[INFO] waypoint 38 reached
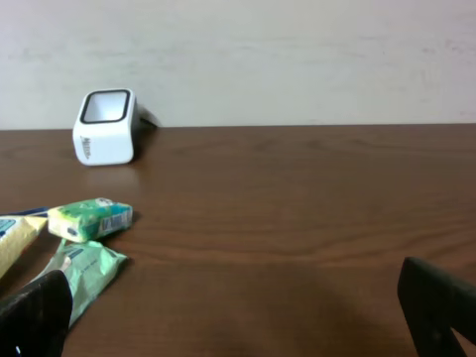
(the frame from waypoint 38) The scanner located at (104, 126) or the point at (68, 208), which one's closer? the point at (68, 208)
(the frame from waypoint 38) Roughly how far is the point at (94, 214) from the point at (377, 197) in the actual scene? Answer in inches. ~13.1 inches
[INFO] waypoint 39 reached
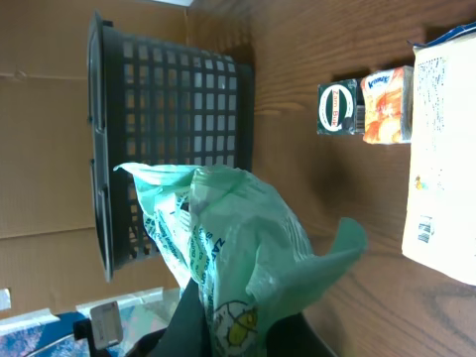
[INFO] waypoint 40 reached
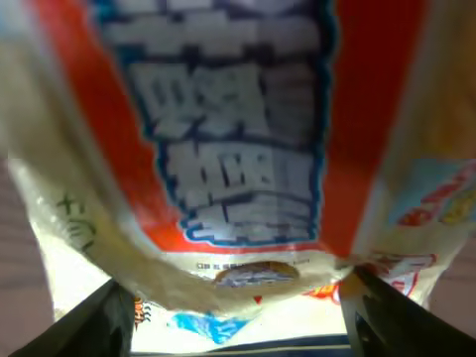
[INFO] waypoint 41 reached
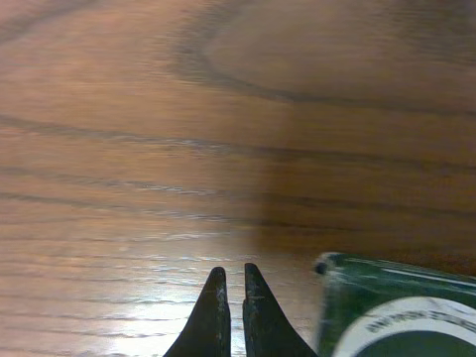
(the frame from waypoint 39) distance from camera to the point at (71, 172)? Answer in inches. ~31.2 inches
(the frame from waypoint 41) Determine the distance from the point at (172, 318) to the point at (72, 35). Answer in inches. ~5.0 inches
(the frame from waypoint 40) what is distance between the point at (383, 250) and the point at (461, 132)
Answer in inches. ~1.5 inches
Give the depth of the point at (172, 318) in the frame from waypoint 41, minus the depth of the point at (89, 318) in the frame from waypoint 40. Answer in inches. 2.5 inches
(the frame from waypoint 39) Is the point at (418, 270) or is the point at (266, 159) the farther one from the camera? the point at (266, 159)
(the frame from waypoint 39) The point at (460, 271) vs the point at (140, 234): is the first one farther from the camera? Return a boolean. false
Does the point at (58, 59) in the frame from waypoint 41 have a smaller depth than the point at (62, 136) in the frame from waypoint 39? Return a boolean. true
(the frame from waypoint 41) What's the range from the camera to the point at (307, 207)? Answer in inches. ~4.9 inches
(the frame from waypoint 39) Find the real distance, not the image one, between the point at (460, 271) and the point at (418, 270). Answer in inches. ~3.0 inches
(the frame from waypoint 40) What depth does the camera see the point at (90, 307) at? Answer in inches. ~2.8 inches
